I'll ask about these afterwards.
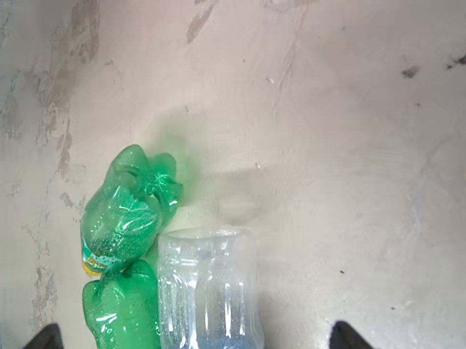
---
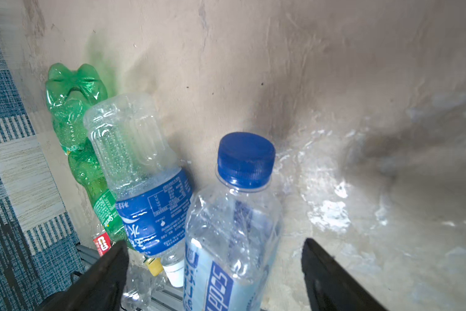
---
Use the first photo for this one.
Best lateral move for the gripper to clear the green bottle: right.
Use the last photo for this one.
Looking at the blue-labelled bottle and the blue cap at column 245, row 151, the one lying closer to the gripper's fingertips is the blue-labelled bottle.
